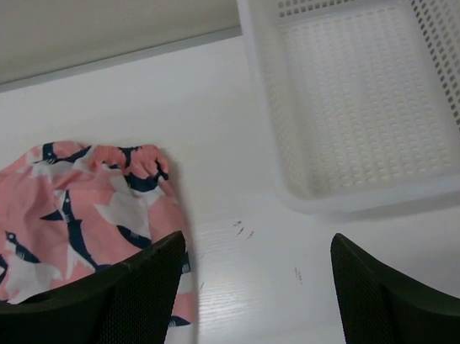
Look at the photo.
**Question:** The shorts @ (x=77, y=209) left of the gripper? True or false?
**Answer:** True

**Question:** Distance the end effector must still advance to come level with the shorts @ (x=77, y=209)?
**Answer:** 15.8 cm along the approach axis.

